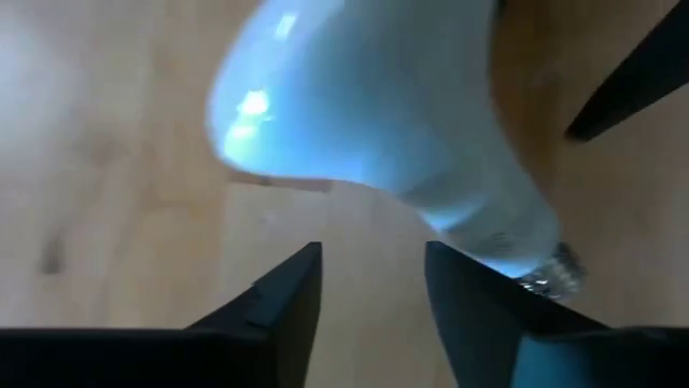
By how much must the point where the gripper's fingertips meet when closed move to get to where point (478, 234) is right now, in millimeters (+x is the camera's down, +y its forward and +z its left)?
(-8, -12, -27)

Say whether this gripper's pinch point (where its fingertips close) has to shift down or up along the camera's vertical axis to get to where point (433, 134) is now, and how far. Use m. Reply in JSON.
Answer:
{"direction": "up", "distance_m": 0.033}

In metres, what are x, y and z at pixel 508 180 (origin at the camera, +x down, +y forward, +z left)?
(-0.004, 0.092, -0.043)

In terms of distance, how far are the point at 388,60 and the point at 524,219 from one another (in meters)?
0.060

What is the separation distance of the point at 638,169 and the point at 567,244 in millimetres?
40

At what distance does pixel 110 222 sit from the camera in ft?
0.466

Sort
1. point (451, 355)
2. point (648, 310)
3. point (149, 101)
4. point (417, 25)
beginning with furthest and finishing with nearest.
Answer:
point (149, 101) → point (648, 310) → point (451, 355) → point (417, 25)

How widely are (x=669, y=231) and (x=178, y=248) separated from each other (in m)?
0.187

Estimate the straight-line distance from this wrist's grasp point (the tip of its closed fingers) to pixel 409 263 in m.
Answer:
0.027

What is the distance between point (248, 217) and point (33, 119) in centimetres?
10.7

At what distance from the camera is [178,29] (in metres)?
0.152

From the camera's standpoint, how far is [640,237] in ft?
0.420

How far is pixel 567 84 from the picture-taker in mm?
137

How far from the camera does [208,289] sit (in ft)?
0.445

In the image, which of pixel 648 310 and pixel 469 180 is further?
pixel 648 310

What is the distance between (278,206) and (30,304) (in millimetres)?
108

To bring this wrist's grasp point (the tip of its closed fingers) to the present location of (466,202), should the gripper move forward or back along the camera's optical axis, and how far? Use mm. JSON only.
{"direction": "back", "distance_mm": 19}

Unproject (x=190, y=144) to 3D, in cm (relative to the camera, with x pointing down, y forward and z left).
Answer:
(-2.1, 14.4, 6.5)

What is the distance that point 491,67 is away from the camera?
0.140 metres

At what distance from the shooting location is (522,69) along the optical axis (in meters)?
0.139

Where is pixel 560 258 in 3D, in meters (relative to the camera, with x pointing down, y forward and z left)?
(0.019, 0.106, -0.066)

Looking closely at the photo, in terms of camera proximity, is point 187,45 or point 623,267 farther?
point 187,45

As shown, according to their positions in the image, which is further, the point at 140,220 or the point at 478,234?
the point at 140,220

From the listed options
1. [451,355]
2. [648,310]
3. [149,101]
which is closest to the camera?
[451,355]

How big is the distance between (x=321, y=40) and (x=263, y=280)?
50 mm

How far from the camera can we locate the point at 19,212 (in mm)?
145

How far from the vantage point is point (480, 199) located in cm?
9.1
